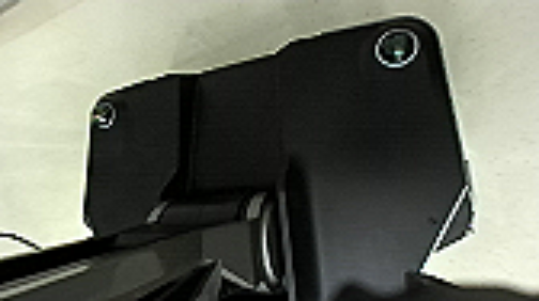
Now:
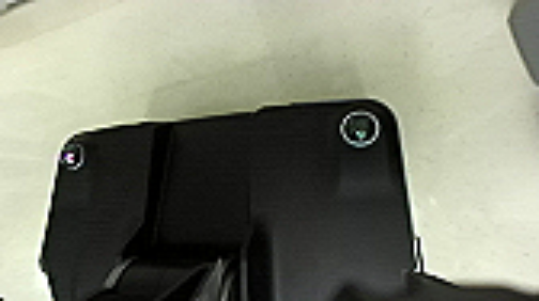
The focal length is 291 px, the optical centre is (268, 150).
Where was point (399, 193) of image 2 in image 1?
[444, 112]
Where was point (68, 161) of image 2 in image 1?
[100, 120]
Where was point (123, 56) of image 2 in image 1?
[141, 23]
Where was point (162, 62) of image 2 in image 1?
[179, 25]
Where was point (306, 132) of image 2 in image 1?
[337, 60]
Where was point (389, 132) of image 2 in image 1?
[430, 46]
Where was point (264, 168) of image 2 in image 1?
[295, 102]
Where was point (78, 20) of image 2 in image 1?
out of view
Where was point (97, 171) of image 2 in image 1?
[129, 126]
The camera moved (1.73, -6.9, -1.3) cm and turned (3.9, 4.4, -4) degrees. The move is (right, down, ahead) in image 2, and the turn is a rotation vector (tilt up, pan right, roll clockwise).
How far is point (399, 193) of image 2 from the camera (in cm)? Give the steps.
Match in image 1: (444, 112)
Lens distortion: small
Without the rotation = (444, 112) rotated by (-3.9, -4.4, 4) degrees = (415, 144)
Shift in y = 144 - 193 = -49 px
Pixels from centre = 144 - 150 = -6 px
Depth = (focal length * move down - pixels from centre * move ahead) / shift = (291 * (-6.9) - (-6) * (-1.3)) / (-49) = (-2007.9 - 7.8) / (-49) = -2015.7 / (-49) = 41.1 cm
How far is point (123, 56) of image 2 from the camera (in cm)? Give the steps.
Match in image 1: (141, 23)
Lens distortion: small
Without the rotation = (141, 23) rotated by (-3.9, -4.4, 4) degrees = (126, 33)
Shift in y = 33 - 56 = -23 px
Pixels from centre = 33 - 150 = -117 px
Depth = (focal length * move down - pixels from centre * move ahead) / shift = (291 * (-6.9) - (-117) * (-1.3)) / (-23) = (-2007.9 - 152.1) / (-23) = -2160 / (-23) = 93.9 cm
